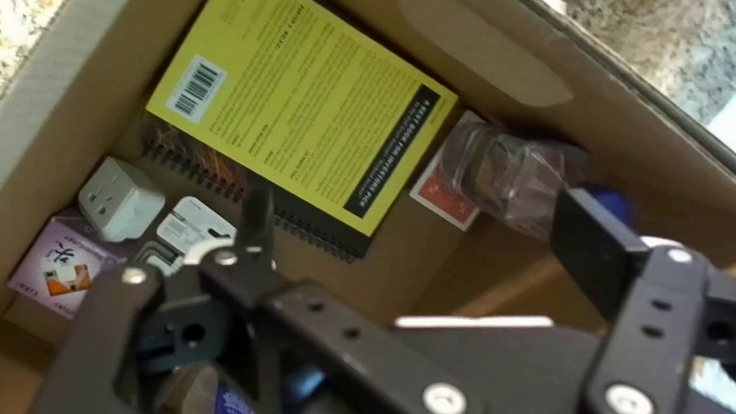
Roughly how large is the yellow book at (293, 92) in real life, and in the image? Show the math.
Real size ≈ 20.8 cm
Endpoints: (190, 29), (414, 166)
Apparent size = √((414 - 190)² + (166 - 29)²) = 263 px
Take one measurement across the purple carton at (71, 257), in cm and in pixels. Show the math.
Real size ≈ 6.4 cm
Endpoints: (33, 299), (94, 232)
Apparent size = √((94 - 33)² + (299 - 232)²) = 91 px
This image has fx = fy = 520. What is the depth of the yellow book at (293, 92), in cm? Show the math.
Distance = focal length × real size / apparent size = 520 × 20.8 / 263 = 41.1 cm
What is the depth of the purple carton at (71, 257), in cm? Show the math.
Distance = focal length × real size / apparent size = 520 × 6.4 / 91 = 36.6 cm
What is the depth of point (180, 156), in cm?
43.7
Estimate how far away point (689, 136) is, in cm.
22.0
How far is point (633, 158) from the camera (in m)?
0.283
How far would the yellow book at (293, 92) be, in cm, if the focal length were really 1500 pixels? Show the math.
Distance = focal length × real size / apparent size = 1500 × 20.8 / 263 = 118.6 cm
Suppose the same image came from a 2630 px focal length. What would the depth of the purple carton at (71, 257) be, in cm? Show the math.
Distance = focal length × real size / apparent size = 2630 × 6.4 / 91 = 185.0 cm
